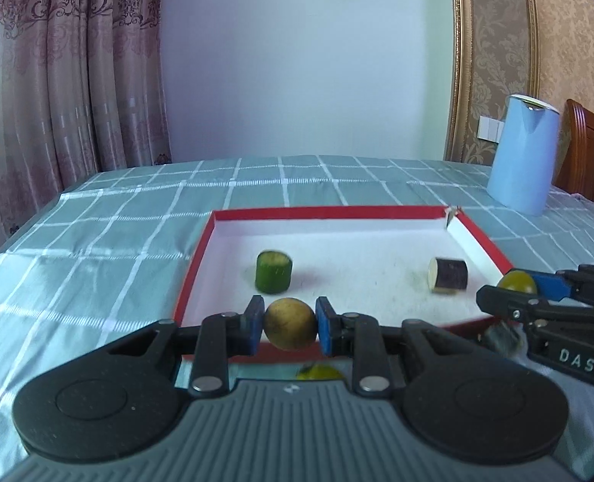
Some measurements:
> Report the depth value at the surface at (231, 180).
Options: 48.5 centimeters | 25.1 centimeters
48.5 centimeters
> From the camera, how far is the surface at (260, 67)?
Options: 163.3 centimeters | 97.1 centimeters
97.1 centimeters
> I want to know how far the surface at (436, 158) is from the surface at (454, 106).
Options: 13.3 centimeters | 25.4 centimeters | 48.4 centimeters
25.4 centimeters
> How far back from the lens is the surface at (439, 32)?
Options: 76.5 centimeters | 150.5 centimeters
76.5 centimeters
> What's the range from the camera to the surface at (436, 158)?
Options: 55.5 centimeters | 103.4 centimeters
103.4 centimeters
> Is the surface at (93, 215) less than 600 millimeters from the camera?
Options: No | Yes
Yes
